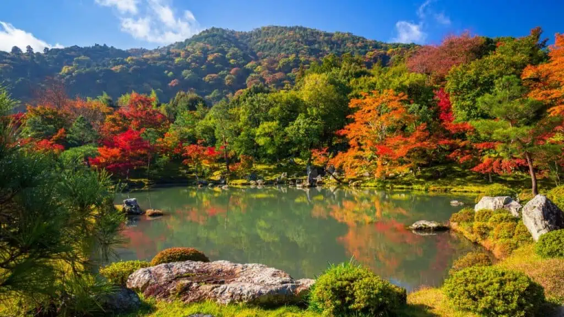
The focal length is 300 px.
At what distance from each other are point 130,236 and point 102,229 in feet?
34.7

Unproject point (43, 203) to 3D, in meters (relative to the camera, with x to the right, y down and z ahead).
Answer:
(-2.26, 0.42, 2.81)

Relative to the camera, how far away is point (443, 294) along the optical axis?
5734mm

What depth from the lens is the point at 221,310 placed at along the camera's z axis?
15.8 feet

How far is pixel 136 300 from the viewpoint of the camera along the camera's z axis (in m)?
5.04

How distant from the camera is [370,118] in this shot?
2516 centimetres

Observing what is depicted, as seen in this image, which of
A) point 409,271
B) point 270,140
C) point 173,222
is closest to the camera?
point 409,271

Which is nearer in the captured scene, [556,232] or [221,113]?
[556,232]

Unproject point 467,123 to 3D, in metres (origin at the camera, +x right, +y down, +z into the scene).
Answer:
(13.56, -2.60, 21.73)

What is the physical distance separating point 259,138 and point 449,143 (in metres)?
18.2

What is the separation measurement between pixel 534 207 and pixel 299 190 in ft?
59.9

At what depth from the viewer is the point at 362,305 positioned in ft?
14.5

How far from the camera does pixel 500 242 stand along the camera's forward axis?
30.8 ft

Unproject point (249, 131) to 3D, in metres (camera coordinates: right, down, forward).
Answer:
(-3.74, -3.05, 33.94)

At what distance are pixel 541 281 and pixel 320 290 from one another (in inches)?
164

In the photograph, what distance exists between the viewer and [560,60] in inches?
718

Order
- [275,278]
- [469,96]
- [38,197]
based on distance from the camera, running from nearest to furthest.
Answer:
[38,197] → [275,278] → [469,96]

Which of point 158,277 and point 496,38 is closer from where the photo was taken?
point 158,277

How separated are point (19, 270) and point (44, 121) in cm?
4140

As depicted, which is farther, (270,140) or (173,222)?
(270,140)

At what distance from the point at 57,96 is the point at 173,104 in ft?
57.3

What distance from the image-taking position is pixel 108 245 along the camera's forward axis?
14.1 ft

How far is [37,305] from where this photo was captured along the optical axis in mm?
3361
